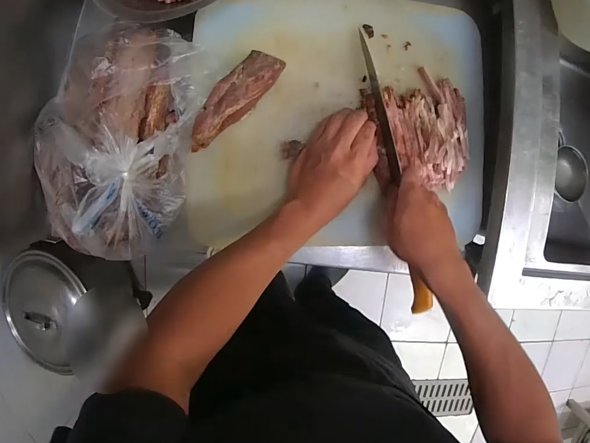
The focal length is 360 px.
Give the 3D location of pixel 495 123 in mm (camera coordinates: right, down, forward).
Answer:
(264, -136, 418)

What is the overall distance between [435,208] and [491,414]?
8.90 inches

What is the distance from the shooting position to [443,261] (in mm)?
334

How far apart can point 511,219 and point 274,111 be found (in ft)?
1.07

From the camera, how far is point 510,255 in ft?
1.31

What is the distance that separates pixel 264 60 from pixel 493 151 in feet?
1.03

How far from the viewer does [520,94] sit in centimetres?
36.7

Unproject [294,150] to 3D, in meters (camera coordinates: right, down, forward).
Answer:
(-0.001, -0.087, 0.440)

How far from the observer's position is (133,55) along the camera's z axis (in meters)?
0.37

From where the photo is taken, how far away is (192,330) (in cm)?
28.7

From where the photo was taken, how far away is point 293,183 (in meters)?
0.42

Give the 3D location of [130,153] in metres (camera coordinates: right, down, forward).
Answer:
(-0.183, -0.078, 0.368)

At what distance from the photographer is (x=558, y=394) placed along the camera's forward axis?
4.333ft

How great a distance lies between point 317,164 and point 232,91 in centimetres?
13.1

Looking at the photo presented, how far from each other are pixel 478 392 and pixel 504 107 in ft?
1.14

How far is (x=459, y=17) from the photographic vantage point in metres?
0.41

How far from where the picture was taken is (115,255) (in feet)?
1.27
